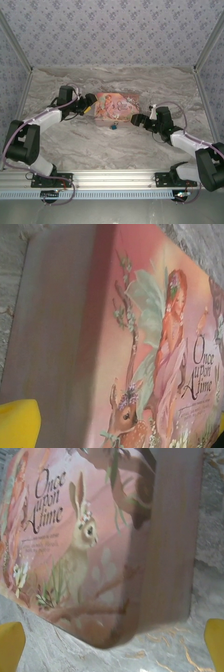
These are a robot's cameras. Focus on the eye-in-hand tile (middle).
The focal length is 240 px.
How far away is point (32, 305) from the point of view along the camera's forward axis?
0.154 metres

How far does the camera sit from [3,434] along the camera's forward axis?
74 mm

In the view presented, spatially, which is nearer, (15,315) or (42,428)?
(42,428)

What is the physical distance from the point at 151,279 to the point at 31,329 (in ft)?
0.261

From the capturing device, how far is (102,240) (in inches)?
4.60

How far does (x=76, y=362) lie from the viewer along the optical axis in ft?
0.392

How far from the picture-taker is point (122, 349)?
0.126 m

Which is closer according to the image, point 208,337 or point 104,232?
point 104,232

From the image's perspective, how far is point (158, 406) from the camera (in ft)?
0.537

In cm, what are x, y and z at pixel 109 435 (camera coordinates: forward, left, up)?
(12.4, 0.1, -5.0)

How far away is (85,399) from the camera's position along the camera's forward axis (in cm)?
11.3

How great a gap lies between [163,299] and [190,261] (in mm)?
51

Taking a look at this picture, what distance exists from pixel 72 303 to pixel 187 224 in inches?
12.28

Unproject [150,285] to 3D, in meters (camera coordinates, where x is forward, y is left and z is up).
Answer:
(0.138, -0.023, 0.030)

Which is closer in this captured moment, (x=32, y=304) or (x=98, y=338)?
(x=98, y=338)

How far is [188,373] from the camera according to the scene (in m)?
0.200

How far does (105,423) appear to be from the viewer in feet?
0.398

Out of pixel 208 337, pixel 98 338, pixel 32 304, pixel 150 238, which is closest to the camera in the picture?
pixel 98 338

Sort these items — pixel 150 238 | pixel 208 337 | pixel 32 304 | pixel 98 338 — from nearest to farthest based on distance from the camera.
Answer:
pixel 98 338, pixel 150 238, pixel 32 304, pixel 208 337

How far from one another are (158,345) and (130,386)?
0.035 meters

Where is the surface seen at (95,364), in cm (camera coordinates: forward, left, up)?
(11.2, 0.8, -1.3)

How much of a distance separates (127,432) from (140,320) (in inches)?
2.53

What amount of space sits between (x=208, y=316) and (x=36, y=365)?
16.2cm
